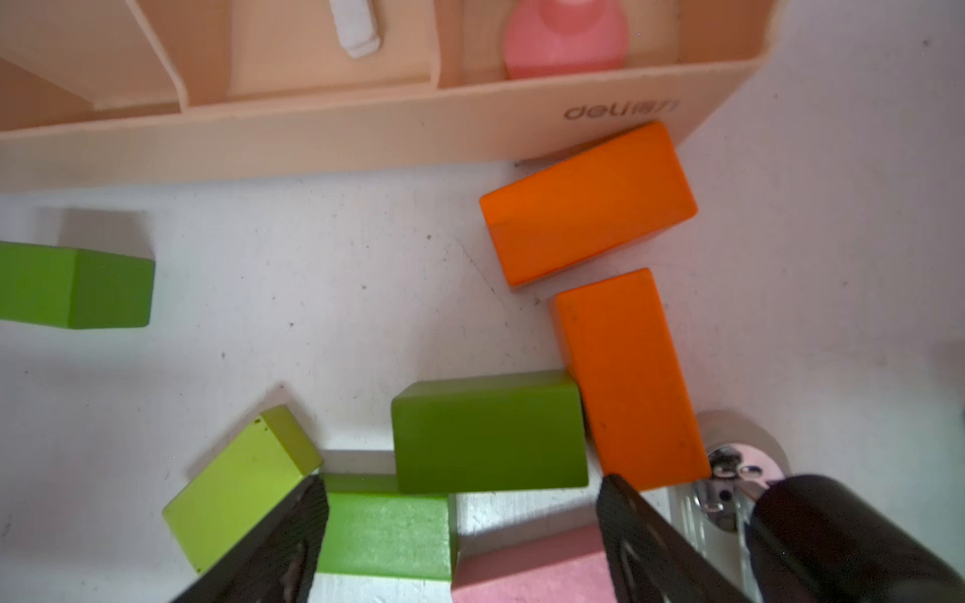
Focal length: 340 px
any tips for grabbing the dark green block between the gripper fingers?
Line the fingers up on opposite faces and watch for the neighbouring blocks touching or close to it.
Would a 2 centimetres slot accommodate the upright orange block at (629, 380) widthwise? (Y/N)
N
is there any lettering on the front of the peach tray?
Yes, it says deli.
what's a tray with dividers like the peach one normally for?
It's for keeping small items sorted and tidy.
